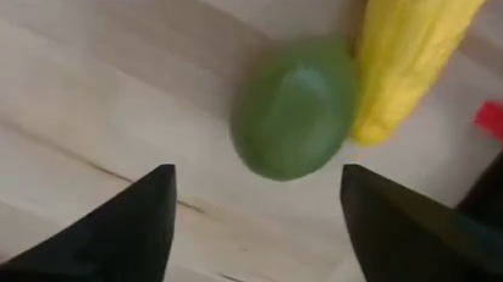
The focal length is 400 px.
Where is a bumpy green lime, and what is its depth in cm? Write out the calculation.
Position in the image: (294, 110)
Opposite edges: (237, 150), (356, 75)
Size in the image = √((356 − 237)² + (150 − 75)²) = 141 px
Actual size ≈ 5.5 cm
Depth = focal length × actual size / size in the image = 400 × 5.5 / 141 = 15.6 cm
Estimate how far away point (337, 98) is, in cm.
14.6
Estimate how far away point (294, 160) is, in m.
0.153
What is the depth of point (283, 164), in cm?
15.5
